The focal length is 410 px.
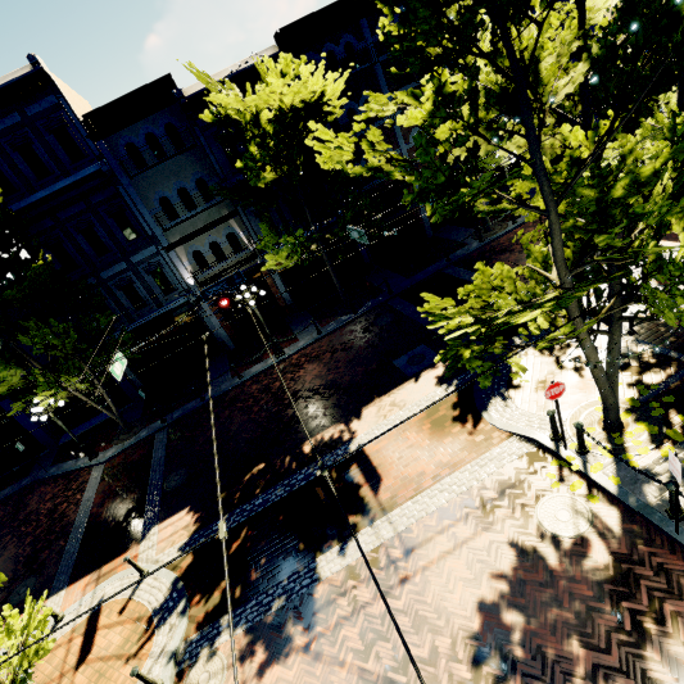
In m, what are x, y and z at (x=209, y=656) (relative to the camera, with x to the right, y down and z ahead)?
(-2.89, 6.88, 8.60)

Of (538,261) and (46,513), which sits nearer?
(538,261)

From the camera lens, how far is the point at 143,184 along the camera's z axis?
19.3 metres

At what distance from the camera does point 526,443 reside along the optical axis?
10.0 meters

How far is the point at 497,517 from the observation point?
28.6ft

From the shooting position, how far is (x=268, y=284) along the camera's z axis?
22419mm

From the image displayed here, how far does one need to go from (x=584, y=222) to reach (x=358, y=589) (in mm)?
8277

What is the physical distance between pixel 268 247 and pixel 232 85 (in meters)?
6.45

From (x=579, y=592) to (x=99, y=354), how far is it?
19.9 metres

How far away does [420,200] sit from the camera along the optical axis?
5.40m

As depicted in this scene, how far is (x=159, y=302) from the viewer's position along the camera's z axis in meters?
21.0

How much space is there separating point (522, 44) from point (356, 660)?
10576 mm

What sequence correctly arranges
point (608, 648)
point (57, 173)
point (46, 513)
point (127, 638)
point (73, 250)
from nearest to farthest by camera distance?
point (608, 648), point (127, 638), point (46, 513), point (57, 173), point (73, 250)

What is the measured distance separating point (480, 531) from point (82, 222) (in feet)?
67.9

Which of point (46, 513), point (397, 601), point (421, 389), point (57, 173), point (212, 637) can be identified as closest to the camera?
point (397, 601)

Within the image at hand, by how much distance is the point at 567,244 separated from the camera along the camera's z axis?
8.58 meters

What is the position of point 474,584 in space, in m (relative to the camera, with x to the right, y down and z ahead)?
(2.55, 4.70, 7.78)

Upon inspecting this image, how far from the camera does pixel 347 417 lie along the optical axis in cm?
1371

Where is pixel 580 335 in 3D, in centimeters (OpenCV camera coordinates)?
(441, -10, 770)

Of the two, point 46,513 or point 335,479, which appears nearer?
point 335,479

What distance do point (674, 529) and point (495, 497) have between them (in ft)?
10.1

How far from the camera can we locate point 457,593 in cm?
775

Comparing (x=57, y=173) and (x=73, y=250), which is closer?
(x=57, y=173)
